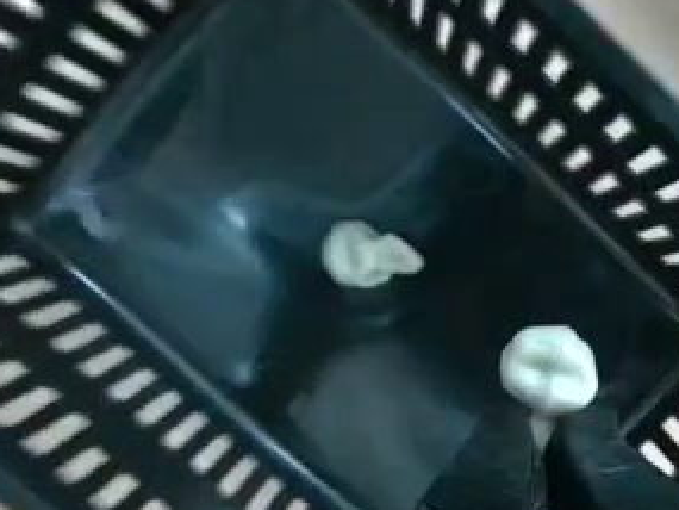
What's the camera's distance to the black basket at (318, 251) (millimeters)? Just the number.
167
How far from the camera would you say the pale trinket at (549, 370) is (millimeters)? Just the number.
157
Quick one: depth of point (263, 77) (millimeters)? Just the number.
166
